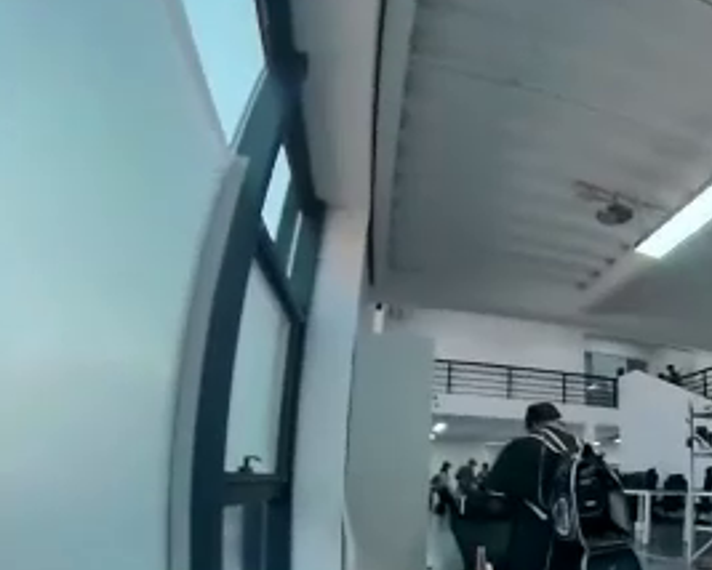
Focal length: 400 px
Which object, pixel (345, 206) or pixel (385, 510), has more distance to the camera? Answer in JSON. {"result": "pixel (345, 206)"}
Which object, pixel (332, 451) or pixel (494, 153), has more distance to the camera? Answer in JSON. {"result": "pixel (494, 153)"}
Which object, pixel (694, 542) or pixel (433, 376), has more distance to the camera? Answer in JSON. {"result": "pixel (694, 542)"}
